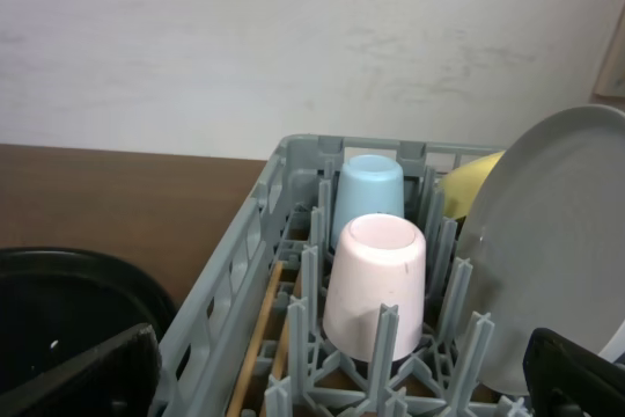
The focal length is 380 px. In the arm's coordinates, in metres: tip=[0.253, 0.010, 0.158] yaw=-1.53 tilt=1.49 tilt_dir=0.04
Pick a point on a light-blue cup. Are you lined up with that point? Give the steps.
Light-blue cup: at (369, 195)
Spot straight below the gripper: below the picture
Error right in the picture ≈ 0.029 m
Error up in the picture ≈ 0.227 m
Picture right, in the arm's axes = (cos(yaw), sin(yaw)) = (cos(-1.53), sin(-1.53)) = (0.041, -0.999)
Picture up, in the arm's axes = (-sin(yaw), cos(yaw)) = (0.999, 0.041)
Move = error right * picture right + error up * picture up = 0.029 * (0.041, -0.999) + 0.227 * (0.999, 0.041) = (0.228, -0.020) m
New position = tip + move = (0.253, 0.010) + (0.228, -0.020) = (0.481, -0.010) m
Length of the move = sqrt(0.228^2 + (-0.020)^2) = 0.229 m
Lined up (within 0.02 m)? 0.229 >= 0.02, so no
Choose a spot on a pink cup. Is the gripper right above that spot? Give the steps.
Pink cup: at (377, 276)
Spot straight below the gripper: below the picture
Error right in the picture ≈ 0.027 m
Error up in the picture ≈ 0.115 m
Picture right, in the arm's axes = (cos(yaw), sin(yaw)) = (cos(-1.53), sin(-1.53)) = (0.041, -0.999)
Picture up, in the arm's axes = (-sin(yaw), cos(yaw)) = (0.999, 0.041)
Move = error right * picture right + error up * picture up = 0.027 * (0.041, -0.999) + 0.115 * (0.999, 0.041) = (0.116, -0.022) m
New position = tip + move = (0.253, 0.010) + (0.116, -0.022) = (0.369, -0.012) m
Length of the move = sqrt(0.116^2 + (-0.022)^2) = 0.118 m
Lined up (within 0.02 m)? 0.118 >= 0.02, so no
